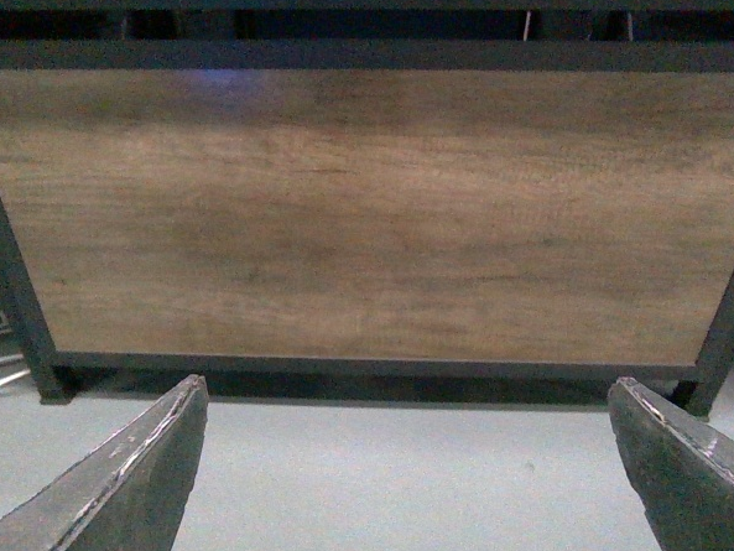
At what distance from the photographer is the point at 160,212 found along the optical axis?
617 millimetres

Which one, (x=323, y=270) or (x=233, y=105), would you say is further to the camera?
(x=323, y=270)

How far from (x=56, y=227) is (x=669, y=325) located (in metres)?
0.836

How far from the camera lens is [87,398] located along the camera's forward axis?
808 mm

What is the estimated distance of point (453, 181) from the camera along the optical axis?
58.7 cm

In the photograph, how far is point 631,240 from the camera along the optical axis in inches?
24.39

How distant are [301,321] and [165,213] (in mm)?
230

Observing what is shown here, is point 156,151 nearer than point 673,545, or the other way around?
point 673,545

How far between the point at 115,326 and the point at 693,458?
30.05 inches

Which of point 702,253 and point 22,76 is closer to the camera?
point 22,76

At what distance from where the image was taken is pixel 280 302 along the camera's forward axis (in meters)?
0.684

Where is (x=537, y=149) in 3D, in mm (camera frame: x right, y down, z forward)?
(195, -144, 564)

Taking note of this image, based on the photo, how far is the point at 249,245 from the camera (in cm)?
63.8

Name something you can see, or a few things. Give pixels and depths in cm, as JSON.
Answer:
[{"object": "wood panel", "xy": [364, 217], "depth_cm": 61.4}]

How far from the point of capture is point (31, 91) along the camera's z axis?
0.546 metres

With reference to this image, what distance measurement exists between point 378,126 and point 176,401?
50.9 cm

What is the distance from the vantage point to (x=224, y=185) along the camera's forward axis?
0.597 meters

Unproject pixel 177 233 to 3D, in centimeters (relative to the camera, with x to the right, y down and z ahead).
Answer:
(-24.3, -5.4, 63.2)
